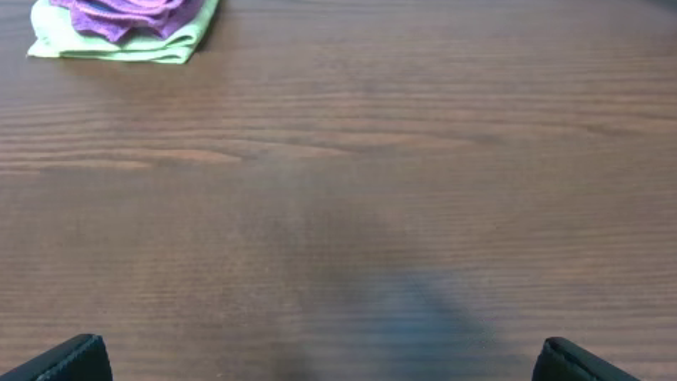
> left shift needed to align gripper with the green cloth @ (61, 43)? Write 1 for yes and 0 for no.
1
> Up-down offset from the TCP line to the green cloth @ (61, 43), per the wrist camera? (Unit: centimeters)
up: 1.6 cm
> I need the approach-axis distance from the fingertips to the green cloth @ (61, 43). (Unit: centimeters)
34.8 cm
